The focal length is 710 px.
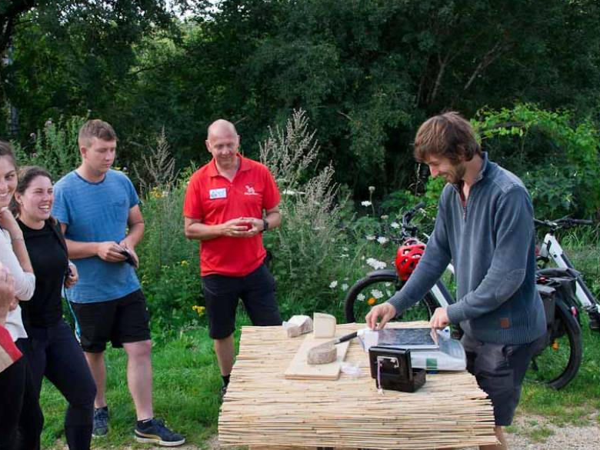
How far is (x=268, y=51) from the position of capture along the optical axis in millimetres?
15523

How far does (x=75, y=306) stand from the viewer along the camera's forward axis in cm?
383

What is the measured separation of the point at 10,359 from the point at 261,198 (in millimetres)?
2677

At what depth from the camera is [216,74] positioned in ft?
56.8

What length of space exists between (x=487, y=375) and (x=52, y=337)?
1869 mm

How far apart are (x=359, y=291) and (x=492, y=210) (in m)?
2.72

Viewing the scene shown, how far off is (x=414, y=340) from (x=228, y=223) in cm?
156

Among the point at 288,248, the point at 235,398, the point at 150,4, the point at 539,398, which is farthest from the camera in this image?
the point at 150,4

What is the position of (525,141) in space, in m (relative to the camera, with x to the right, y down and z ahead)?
(3.71, -1.38, 12.20)

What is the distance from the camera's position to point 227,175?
435 cm

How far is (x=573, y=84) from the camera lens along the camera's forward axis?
1744 cm

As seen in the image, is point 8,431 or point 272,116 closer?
point 8,431

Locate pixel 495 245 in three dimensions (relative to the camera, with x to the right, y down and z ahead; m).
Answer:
(0.75, 0.08, 2.85)

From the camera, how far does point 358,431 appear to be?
245 centimetres

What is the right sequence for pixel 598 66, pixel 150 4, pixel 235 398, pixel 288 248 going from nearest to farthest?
1. pixel 235 398
2. pixel 288 248
3. pixel 150 4
4. pixel 598 66

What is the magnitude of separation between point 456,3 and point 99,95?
7.89m

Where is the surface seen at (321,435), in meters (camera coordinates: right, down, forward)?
(0.07, 0.71, 2.44)

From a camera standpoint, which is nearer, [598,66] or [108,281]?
[108,281]

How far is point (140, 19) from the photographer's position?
1404cm

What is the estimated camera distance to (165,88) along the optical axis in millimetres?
16385

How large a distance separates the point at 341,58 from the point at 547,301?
12.0 m

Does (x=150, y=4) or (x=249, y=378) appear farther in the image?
(x=150, y=4)

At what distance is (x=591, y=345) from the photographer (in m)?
5.52
